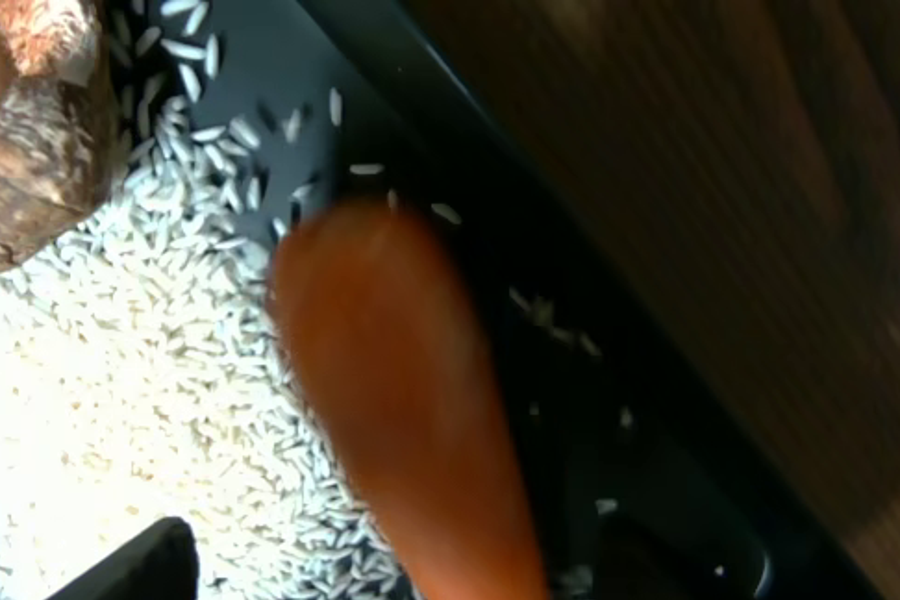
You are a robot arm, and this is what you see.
(1) The carrot @ (373, 312) relative to the end effector axis, up/down, as seen from the wrist camera? Answer in a sentence.
Solution: Measured in the wrist cam image, the carrot @ (373, 312)'s vertical distance from the end effector's aim line is 3.4 centimetres up.
